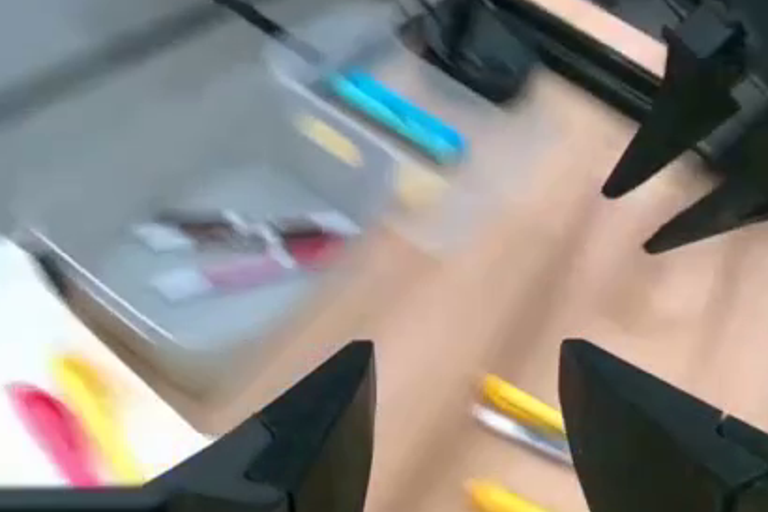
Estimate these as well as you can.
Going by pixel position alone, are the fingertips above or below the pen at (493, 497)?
The fingertips appear above the pen at (493, 497) in the picture.
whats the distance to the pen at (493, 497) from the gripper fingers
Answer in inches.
Close to 11.0 inches.
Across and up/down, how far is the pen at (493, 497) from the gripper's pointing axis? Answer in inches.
It's 1.4 inches to the right and 7.8 inches down in the gripper's frame.
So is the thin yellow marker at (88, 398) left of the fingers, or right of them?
My answer: left.
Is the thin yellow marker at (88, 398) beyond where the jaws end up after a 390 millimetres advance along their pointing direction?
No.
